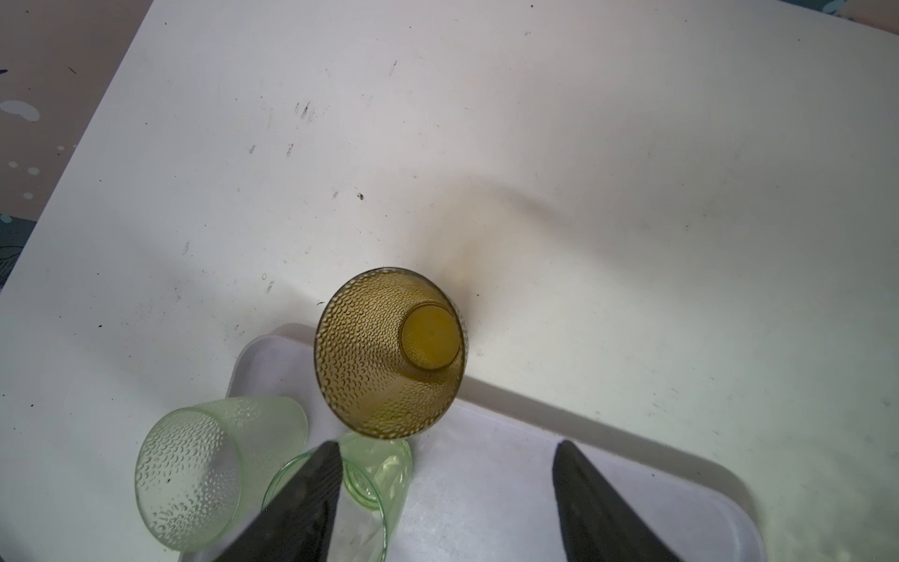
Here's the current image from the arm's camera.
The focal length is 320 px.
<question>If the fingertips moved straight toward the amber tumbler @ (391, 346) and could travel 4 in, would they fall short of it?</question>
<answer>Yes.</answer>
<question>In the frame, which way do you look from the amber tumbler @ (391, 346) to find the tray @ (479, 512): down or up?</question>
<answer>Down.</answer>
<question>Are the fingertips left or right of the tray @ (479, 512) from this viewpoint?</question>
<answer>Left.</answer>
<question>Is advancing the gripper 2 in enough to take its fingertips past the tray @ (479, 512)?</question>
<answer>No.</answer>
